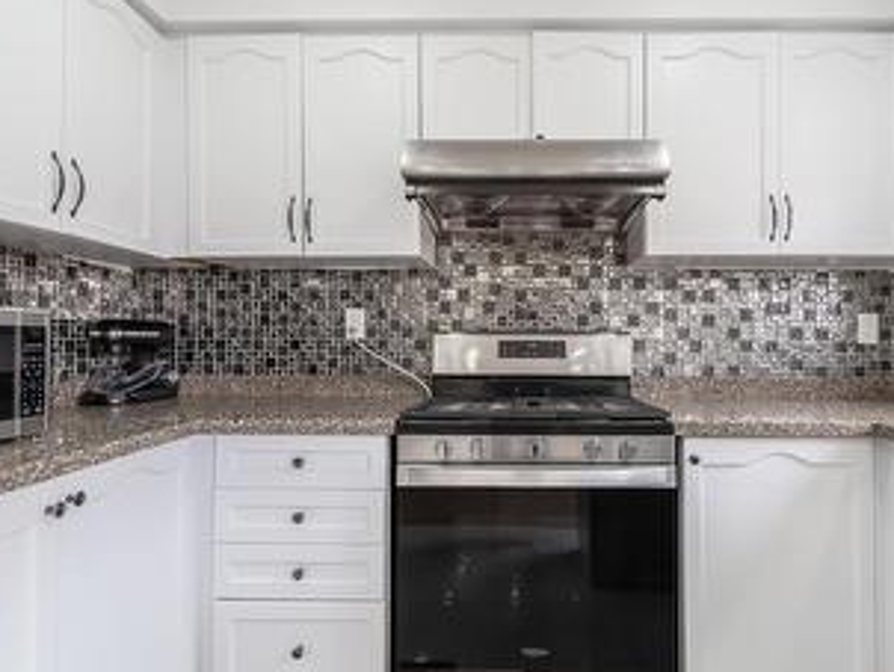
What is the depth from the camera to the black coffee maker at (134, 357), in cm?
219.9
